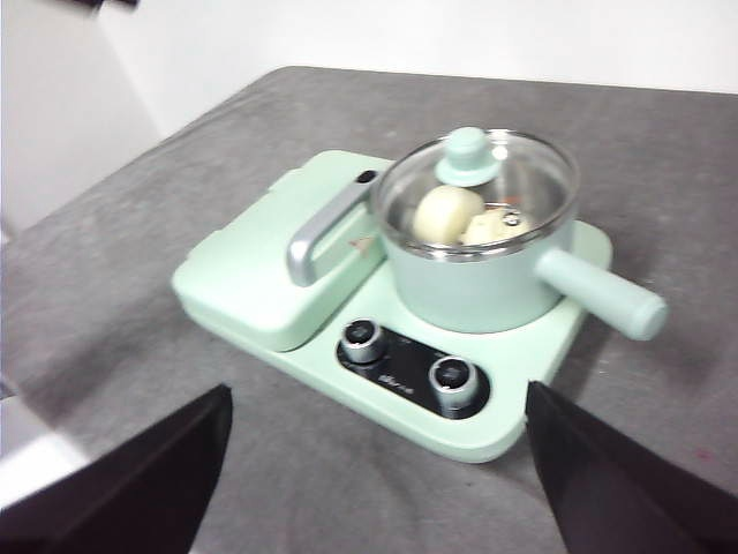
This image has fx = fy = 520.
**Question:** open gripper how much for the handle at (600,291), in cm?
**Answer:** Somewhere near 2.9 cm.

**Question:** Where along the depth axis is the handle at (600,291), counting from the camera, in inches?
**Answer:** Close to 13.5 in.

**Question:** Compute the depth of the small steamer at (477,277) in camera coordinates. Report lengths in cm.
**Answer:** Estimated at 37.0 cm.

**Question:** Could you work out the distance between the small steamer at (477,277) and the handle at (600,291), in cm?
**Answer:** 8.0 cm or so.

